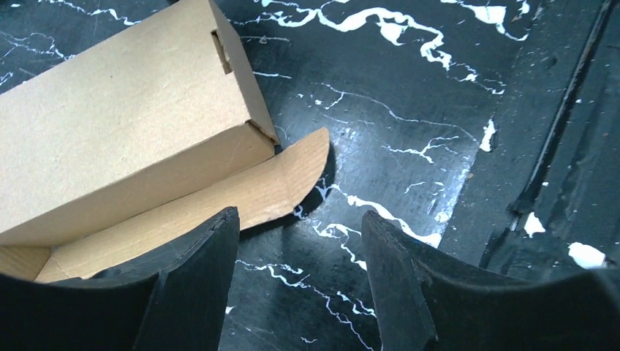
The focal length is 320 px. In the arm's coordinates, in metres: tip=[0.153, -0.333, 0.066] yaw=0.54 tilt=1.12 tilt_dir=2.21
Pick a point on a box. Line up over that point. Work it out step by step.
Box: pixel (138, 138)
Spot straight below the gripper: (315, 225)
Gap right in the image ≈ -0.090 m
Gap up in the image ≈ 0.045 m
Image right, in the arm's axes = (cos(yaw), sin(yaw)) = (cos(0.54), sin(0.54)) = (0.858, 0.514)
Image up, in the arm's axes = (-sin(yaw), cos(yaw)) = (-0.514, 0.858)
Move = gap right × image right + gap up × image up = -0.090 × (0.858, 0.514) + 0.045 × (-0.514, 0.858) = (-0.100, -0.008) m
Goal = tip + move = (0.153, -0.333) + (-0.100, -0.008) = (0.053, -0.341) m
Length of the move = √((-0.100)² + (-0.008)²) = 0.100 m
Lined up before the move (within 0.02 m)? 0.100 ≥ 0.02, so no
